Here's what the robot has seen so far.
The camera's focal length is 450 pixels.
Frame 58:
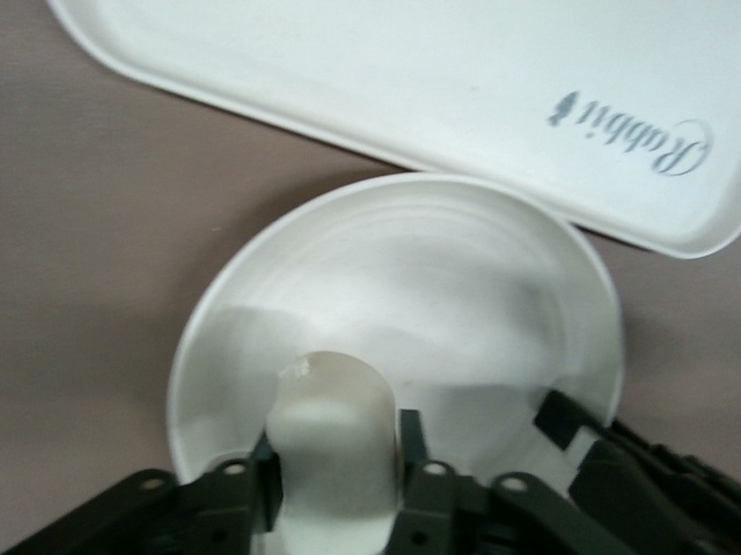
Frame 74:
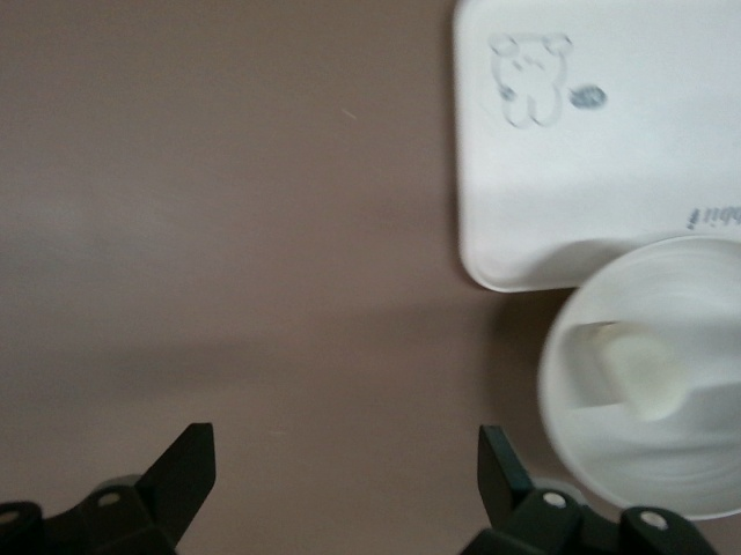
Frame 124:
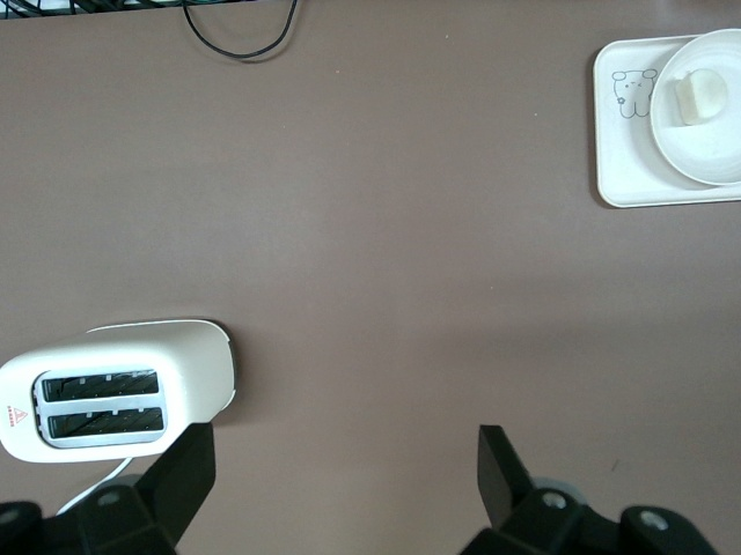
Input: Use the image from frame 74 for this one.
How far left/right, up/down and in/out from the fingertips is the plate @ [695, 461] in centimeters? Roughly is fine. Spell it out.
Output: twenty-seven centimetres to the right, then ten centimetres down, then nineteen centimetres forward
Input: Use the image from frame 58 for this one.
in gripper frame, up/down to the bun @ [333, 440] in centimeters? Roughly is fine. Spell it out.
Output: two centimetres up
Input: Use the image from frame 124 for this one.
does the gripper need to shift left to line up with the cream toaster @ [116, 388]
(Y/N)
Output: Y
